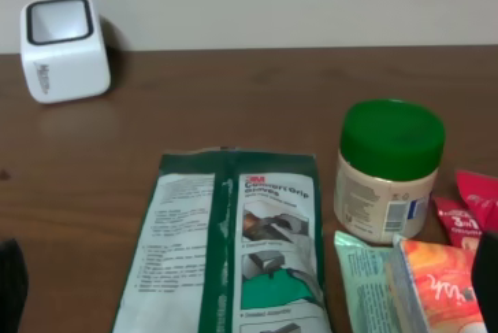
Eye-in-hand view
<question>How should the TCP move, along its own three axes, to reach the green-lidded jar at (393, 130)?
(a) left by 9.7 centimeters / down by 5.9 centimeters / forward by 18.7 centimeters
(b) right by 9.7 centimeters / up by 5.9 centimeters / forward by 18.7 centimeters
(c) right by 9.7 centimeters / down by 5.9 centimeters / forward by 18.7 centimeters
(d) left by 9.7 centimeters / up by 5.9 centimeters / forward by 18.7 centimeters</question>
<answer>(c) right by 9.7 centimeters / down by 5.9 centimeters / forward by 18.7 centimeters</answer>
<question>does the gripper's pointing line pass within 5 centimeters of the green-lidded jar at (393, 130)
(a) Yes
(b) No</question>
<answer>(b) No</answer>
